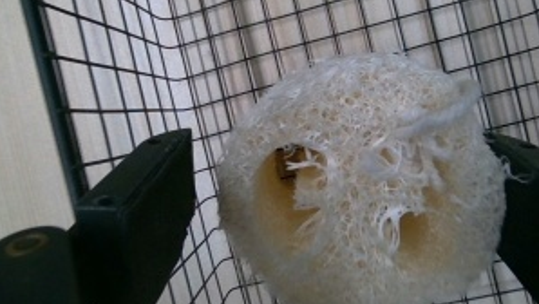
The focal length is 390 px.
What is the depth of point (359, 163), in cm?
8.0
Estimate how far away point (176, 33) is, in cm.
16.9
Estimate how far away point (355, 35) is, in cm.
16.3
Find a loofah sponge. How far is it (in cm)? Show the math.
Position in the image: (362, 178)
Edges: (219, 186), (501, 186)
Size in pixels = 501 - 219 = 282 px
True size ~ 5.6 cm
Distance = focal length * true size / size in pixels = 390 * 5.6 / 282 = 7.7 cm
